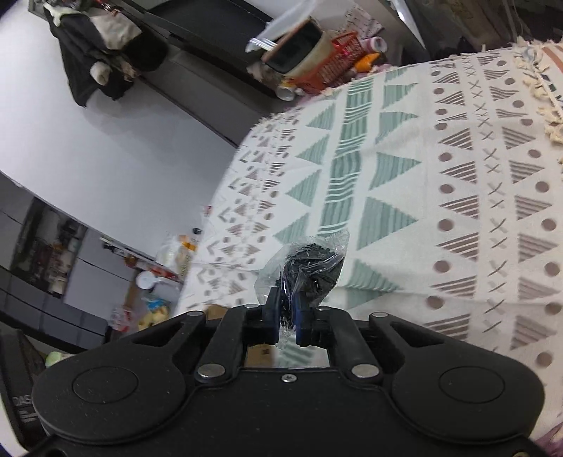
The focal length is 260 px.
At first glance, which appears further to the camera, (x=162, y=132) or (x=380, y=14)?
(x=162, y=132)

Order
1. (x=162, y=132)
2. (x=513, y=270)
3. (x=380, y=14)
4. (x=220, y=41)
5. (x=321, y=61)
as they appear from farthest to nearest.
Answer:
(x=162, y=132), (x=220, y=41), (x=321, y=61), (x=380, y=14), (x=513, y=270)

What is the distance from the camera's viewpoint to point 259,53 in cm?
62.5

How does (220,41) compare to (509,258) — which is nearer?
(509,258)

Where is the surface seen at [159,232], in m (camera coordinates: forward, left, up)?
(1.371, 0.735, -0.005)

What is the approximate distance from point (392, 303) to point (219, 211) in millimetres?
486

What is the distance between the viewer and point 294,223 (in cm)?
42.1

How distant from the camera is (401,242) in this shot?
0.880 feet

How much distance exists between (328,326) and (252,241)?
408 millimetres

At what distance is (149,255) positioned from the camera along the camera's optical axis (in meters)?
1.335

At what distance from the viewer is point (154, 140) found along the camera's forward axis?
4.369ft

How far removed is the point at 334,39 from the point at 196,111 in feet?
3.991

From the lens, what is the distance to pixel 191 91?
1.281m

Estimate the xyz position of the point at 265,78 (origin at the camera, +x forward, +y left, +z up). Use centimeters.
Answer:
(69.4, 7.0, 46.1)

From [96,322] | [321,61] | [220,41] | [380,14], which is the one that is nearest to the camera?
[380,14]

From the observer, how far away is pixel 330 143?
438 millimetres

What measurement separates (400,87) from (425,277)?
318mm

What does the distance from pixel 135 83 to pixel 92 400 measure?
173.0 cm

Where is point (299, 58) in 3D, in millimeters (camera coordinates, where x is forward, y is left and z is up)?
(480, -22, 375)

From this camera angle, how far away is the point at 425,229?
0.255 meters

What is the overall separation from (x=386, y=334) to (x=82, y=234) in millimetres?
2703

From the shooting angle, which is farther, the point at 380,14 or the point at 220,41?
the point at 220,41

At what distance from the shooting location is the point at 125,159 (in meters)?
1.220
